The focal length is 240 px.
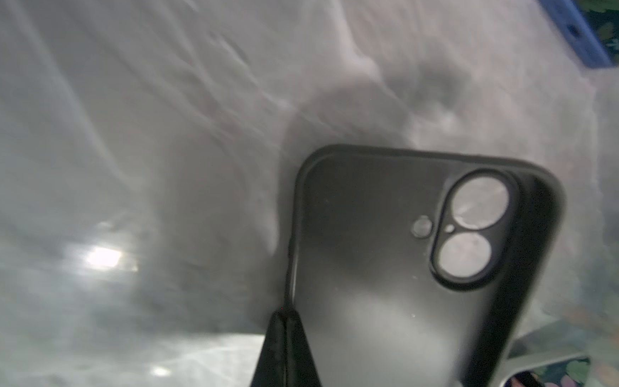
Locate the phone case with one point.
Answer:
(402, 269)

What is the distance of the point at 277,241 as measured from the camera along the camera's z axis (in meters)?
0.08

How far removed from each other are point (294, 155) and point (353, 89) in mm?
25

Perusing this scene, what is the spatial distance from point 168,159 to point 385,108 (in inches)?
2.59

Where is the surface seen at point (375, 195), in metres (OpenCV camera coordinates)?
(0.025, 0.001, 0.095)

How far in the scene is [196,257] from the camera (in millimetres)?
72

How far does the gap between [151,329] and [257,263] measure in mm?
40

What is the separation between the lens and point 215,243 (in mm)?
72

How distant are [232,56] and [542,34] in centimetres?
10.7

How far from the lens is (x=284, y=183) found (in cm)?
7.5

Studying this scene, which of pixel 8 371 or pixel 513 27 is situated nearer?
pixel 8 371

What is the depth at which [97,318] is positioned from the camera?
0.07 m

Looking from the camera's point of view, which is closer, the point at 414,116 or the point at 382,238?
the point at 414,116

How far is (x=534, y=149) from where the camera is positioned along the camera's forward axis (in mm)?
108

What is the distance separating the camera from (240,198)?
7.1 cm

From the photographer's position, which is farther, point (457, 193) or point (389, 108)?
point (457, 193)

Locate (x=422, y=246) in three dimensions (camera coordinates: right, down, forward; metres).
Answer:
(0.049, 0.022, 0.110)

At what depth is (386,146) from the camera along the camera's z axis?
0.08 meters
